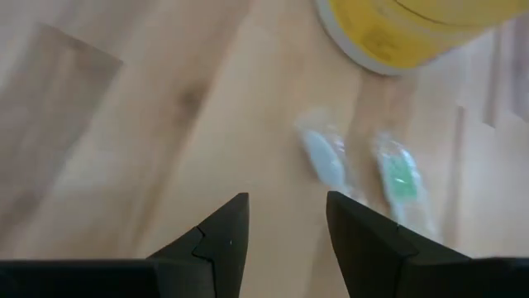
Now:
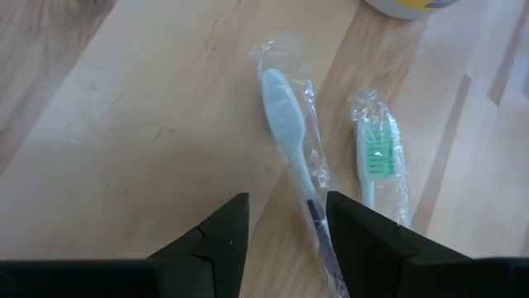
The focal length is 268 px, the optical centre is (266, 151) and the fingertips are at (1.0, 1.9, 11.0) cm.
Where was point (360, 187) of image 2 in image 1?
[390, 209]
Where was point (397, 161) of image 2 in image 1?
[416, 184]
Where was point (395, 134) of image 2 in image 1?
[411, 163]
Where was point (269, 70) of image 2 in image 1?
[310, 132]
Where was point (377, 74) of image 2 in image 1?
[385, 119]
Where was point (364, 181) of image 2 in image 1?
[392, 203]
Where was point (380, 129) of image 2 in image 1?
[398, 161]
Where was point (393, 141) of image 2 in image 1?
[410, 169]
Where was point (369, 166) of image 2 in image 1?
[394, 191]
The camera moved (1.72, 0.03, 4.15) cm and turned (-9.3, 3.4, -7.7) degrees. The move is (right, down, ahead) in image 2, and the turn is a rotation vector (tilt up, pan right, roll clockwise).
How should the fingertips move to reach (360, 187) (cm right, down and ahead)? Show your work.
Same point in image 1: (390, 209)
Lens distortion: small
With the camera's turn undone = (390, 209) rotated by (9.3, -3.4, 7.7) degrees = (363, 178)
Disparity in y = 178 - 187 = -9 px, too small to triangulate
Estimated depth ≈ 13.9 cm
Right of the camera = (x - centre x) · depth / focal length = (360 - 266) · 13.9 / 268 = 4.9 cm
Down from the camera = (y - centre y) · depth / focal length = (187 - 151) · 13.9 / 268 = 1.9 cm
Offset = (right, down, depth) - fingertips = (4.9, 1.9, 13.9) - (1.0, 1.9, 11.0) = (3.9, 0.0, 2.9) cm
Between the fingers? no
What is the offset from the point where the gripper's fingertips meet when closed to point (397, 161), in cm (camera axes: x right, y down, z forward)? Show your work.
Same point in image 1: (416, 184)
Lens distortion: small
With the camera's turn undone = (416, 184) rotated by (9.3, -3.4, 7.7) degrees = (392, 158)
Disparity in x = 392 - 397 = -5 px, too small to triangulate
Estimated depth ≈ 12.9 cm
Right of the camera = (x - centre x) · depth / focal length = (397 - 266) · 12.9 / 268 = 6.3 cm
Down from the camera = (y - centre y) · depth / focal length = (161 - 151) · 12.9 / 268 = 0.5 cm
Offset = (right, down, depth) - fingertips = (6.3, 0.5, 12.9) - (1.0, 1.9, 11.0) = (5.3, -1.4, 1.9) cm
Between the fingers? no
